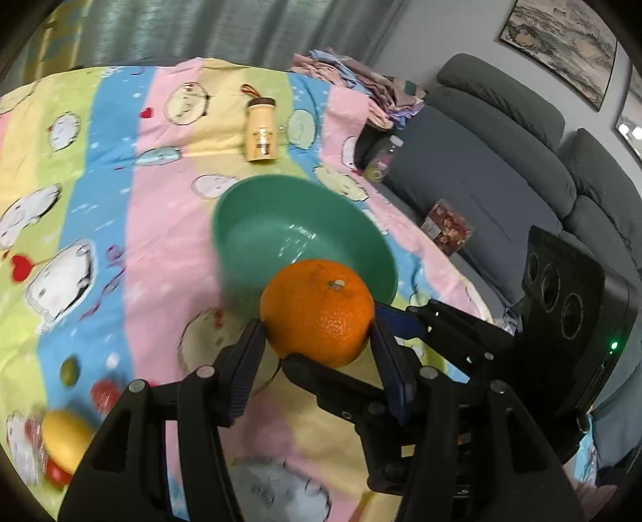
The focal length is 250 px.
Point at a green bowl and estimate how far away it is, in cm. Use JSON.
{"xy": [271, 221], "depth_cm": 32.7}
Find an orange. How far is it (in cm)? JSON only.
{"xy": [315, 308], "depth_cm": 11.4}
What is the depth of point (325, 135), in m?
0.623
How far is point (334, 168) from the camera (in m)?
0.654
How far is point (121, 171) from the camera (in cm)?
31.6
